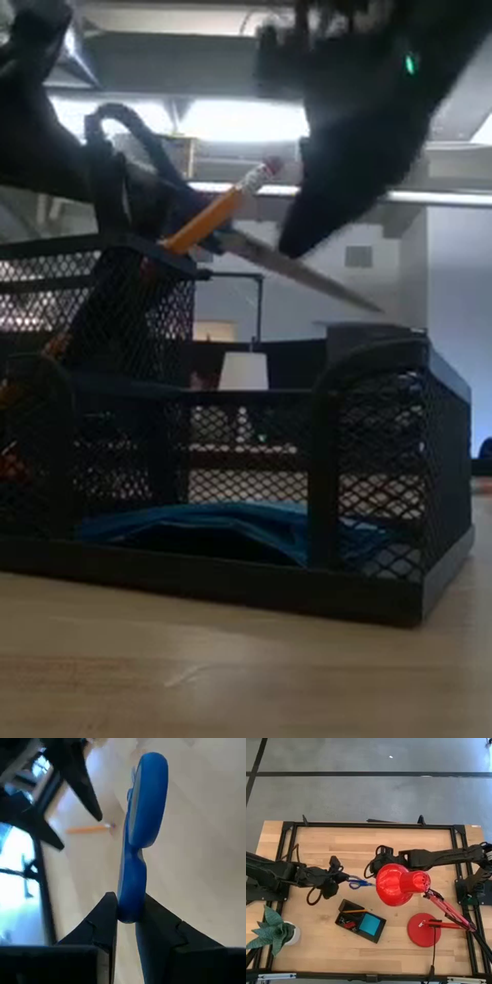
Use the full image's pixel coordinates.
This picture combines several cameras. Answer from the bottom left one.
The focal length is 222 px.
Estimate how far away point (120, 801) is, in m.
0.405
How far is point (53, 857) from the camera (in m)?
0.574
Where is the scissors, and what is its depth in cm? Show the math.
Location: (138, 840)
Opposite edges: (128, 923), (153, 752)
Size in pixels = √((153 − 128)² + (923 − 752)²) = 173 px
Real size ≈ 6.4 cm
Depth = focal length × real size ÷ size in pixels = 222 × 6.4 ÷ 173 = 8.2 cm
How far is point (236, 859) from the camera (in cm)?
23.7
